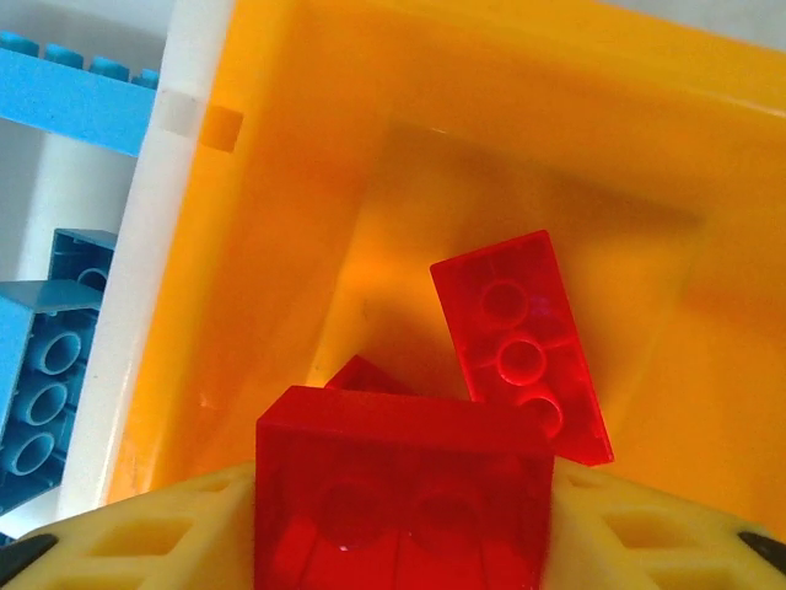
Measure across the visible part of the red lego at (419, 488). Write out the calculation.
Physical size ≈ 4.7 cm
Edges: (257, 488), (550, 488)
Size in the image = 550 - 257 = 293 px
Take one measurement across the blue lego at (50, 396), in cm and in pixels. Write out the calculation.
Physical size ≈ 6.4 cm
Edges: (50, 280), (50, 487)
Size in the image = 487 - 280 = 207 px
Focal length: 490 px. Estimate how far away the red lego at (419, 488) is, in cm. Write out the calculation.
Distance = focal length * physical size / size in the image = 490 * 4.7 / 293 = 7.9 cm
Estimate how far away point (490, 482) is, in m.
0.08
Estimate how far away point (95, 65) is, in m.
0.14
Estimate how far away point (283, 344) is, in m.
0.13
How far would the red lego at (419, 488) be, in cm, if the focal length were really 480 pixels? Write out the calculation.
Distance = focal length * physical size / size in the image = 480 * 4.7 / 293 = 7.7 cm
